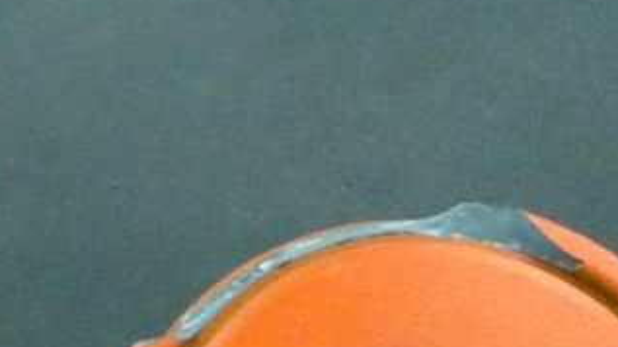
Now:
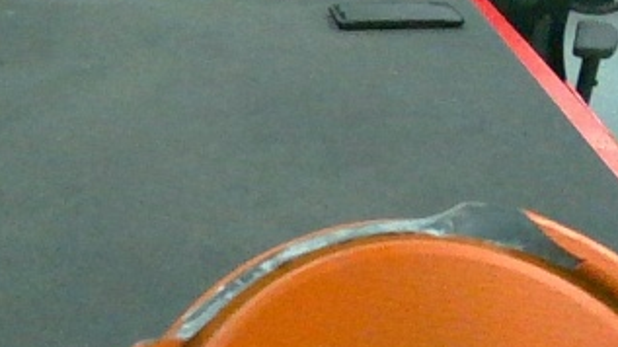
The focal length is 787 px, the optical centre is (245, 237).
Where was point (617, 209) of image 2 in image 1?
out of view
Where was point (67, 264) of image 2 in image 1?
[60, 283]
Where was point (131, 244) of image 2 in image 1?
[145, 239]
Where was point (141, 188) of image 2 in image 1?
[145, 135]
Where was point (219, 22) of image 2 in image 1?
out of view
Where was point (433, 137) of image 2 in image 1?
[521, 11]
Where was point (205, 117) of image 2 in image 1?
[213, 7]
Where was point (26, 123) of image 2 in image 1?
out of view
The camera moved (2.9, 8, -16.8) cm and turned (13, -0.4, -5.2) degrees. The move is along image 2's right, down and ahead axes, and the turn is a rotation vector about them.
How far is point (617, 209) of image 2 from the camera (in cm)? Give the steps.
Match in image 1: out of view, so can't triangulate
Depth by eye ≈ 61.8 cm
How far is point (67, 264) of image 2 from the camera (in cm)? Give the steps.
Match in image 1: (60, 283)
Lens distortion: small
Without the rotation = (60, 283) rotated by (-13, 0.4, 5.2) degrees = (47, 450)
Shift in y = 450 − 264 = 186 px
Pixels from centre = 450 − 237 = 213 px
Depth = (focal length × move down − pixels from centre × move ahead) / shift = (787 × 8 − 213 × (-16.8)) / 186 = (6296 − (-3578.4)) / 186 = 9874.4 / 186 = 53.1 cm
